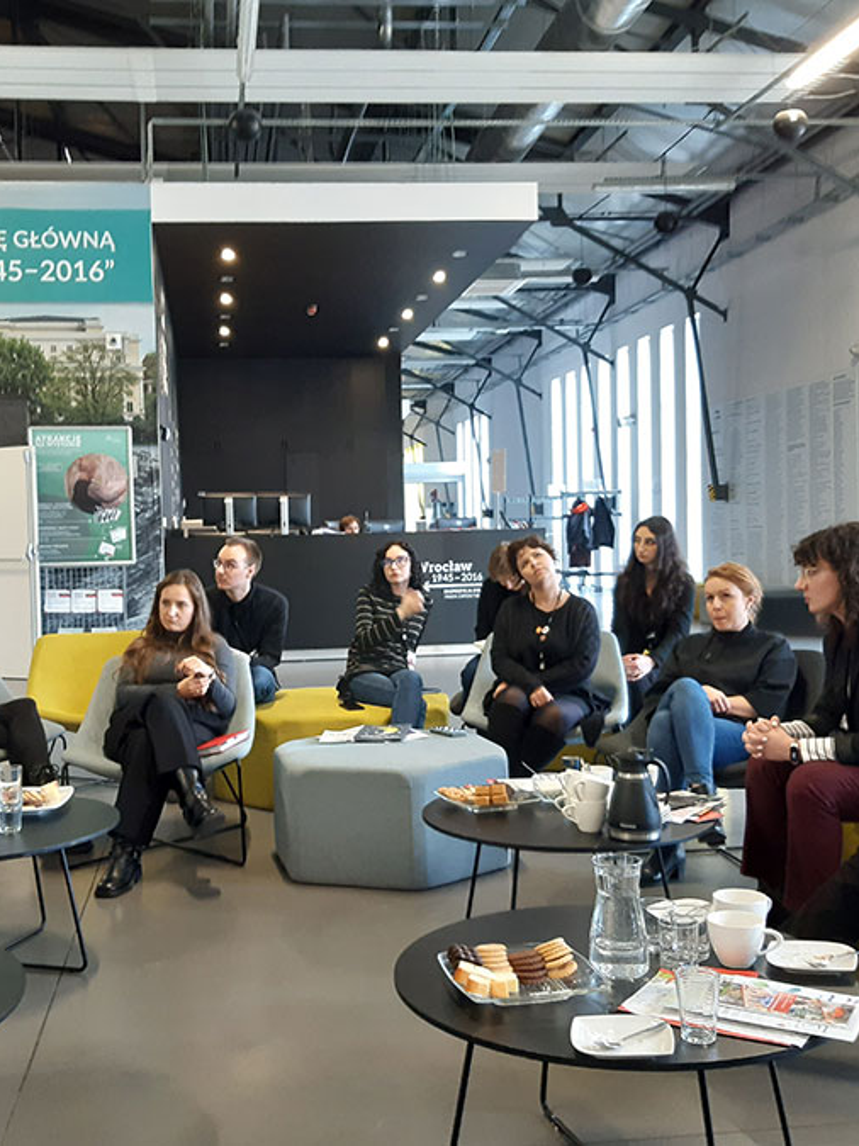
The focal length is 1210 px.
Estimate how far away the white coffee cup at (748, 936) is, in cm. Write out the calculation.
Edges: (707, 937), (781, 937)
Actual size ≈ 13.3 cm
Size in the image = 781 - 707 = 74 px
Depth = focal length * actual size / size in the image = 1210 * 13.3 / 74 = 217.5 cm
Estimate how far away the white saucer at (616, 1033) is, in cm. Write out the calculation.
Edges: (570, 1036), (675, 1036)
Actual size ≈ 16.5 cm
Size in the image = 675 - 570 = 105 px
Depth = focal length * actual size / size in the image = 1210 * 16.5 / 105 = 190.1 cm
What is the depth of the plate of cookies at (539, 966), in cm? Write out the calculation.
Edges: (446, 978), (594, 969)
Actual size ≈ 26.4 cm
Size in the image = sqrt((594 - 446)^2 + (978 - 969)^2) = 148 px
Depth = focal length * actual size / size in the image = 1210 * 26.4 / 148 = 215.8 cm
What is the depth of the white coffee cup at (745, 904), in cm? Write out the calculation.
Edges: (712, 895), (771, 909)
Actual size ≈ 11.7 cm
Size in the image = sqrt((771 - 712)^2 + (909 - 895)^2) = 61 px
Depth = focal length * actual size / size in the image = 1210 * 11.7 / 61 = 232.1 cm
